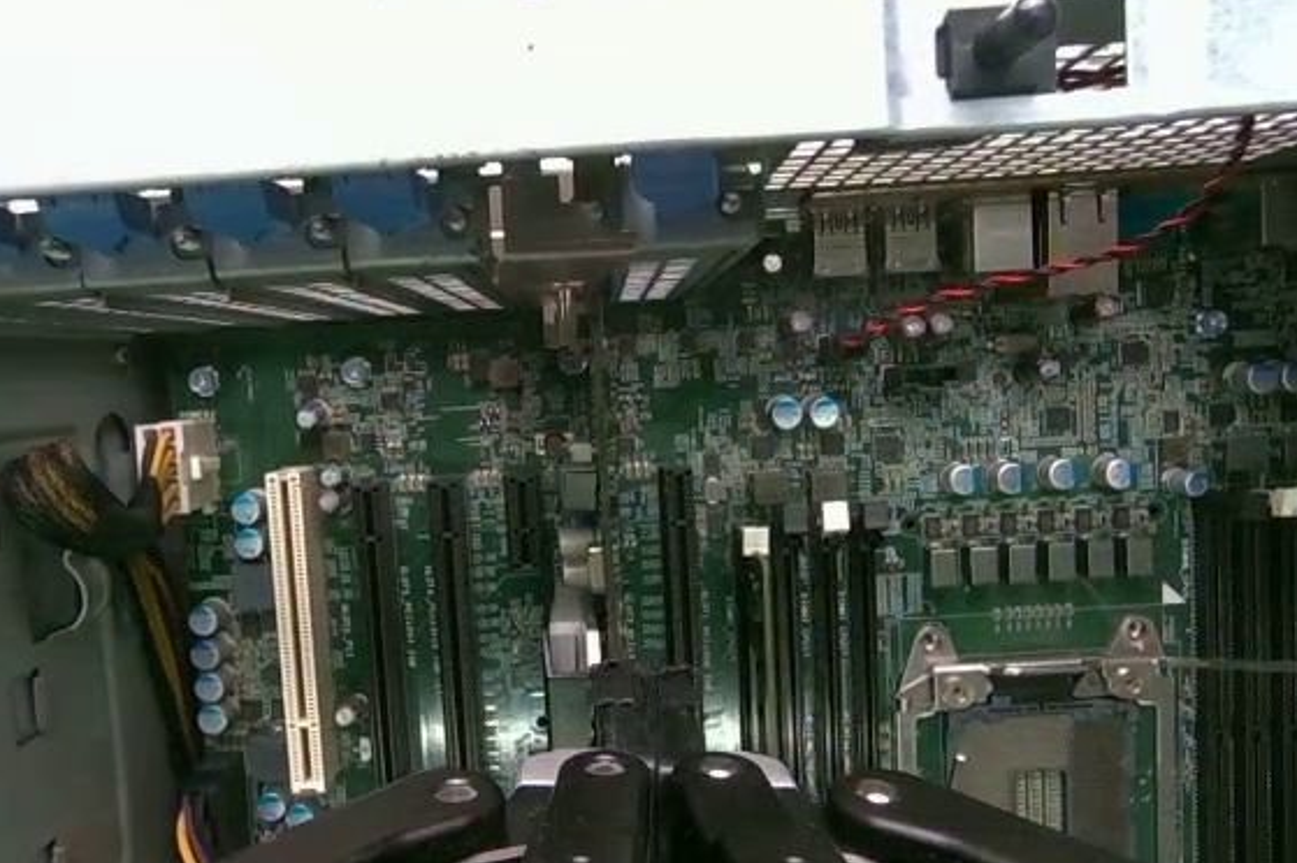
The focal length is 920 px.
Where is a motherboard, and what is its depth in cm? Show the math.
Location: (903, 544)
Opposite edges: (189, 577), (1204, 530)
Span in pixels = sqrt((1204 - 189)^2 + (577 - 530)^2) = 1016 px
Physical span ≈ 27.9 cm
Distance = focal length * physical span / span in pixels = 920 * 27.9 / 1016 = 25.3 cm
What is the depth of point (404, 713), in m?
0.251
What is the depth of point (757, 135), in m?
0.095
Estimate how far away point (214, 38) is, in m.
0.095
